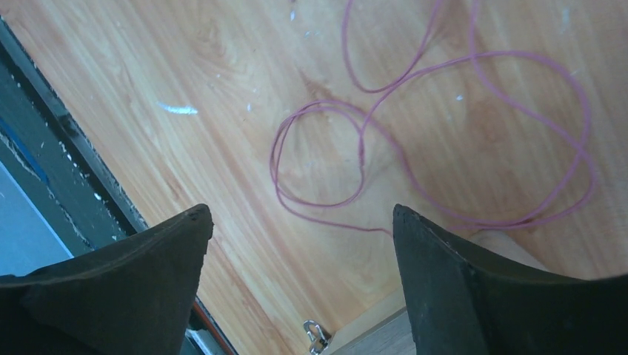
How much distance separates the camera from the point at column 553, row 130? Roughly is fine.
=> 12 cm
i need the depth for the point at column 231, row 183
Roughly is fine.
=> 21 cm
camera to the point at column 324, row 26 longer than camera to the point at column 449, row 18? Answer yes or no.
=> yes
Guess how far the point at column 210, row 181 is from the lens. Roughly is fine.
=> 22 cm
Between the point at column 553, row 130 and the point at column 210, row 181, how far is it? Roughly is fine.
=> 19 cm
